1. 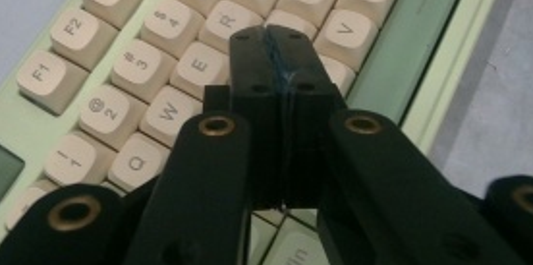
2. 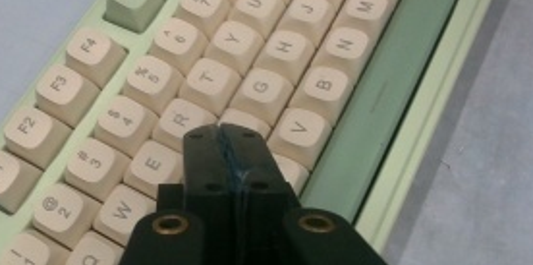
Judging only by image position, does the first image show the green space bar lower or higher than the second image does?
Higher
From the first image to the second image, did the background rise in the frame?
No
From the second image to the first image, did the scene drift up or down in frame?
Up
